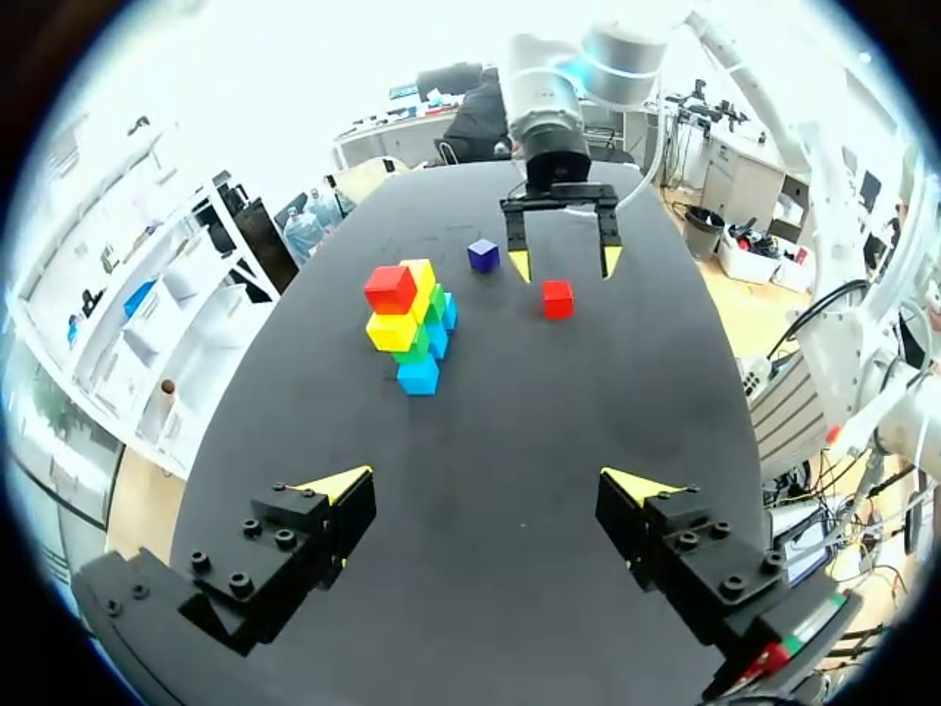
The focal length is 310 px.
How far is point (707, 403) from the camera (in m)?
0.250
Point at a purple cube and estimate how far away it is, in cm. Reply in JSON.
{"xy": [485, 253], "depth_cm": 38.8}
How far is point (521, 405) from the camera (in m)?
0.284
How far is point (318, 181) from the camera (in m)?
2.067
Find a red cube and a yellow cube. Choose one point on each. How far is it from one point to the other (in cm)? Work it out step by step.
Red cube: pixel (390, 287), depth ≈ 22.7 cm
Yellow cube: pixel (393, 331), depth ≈ 24.2 cm
Offset in the image plane ≈ 3.3 cm
Depth offset = 24.2 - 22.7 = 1.5 cm
Straight-line distance = √(offset in the image plane² + depth offset²) = √(3.3² + 1.5²) = 3.6 cm
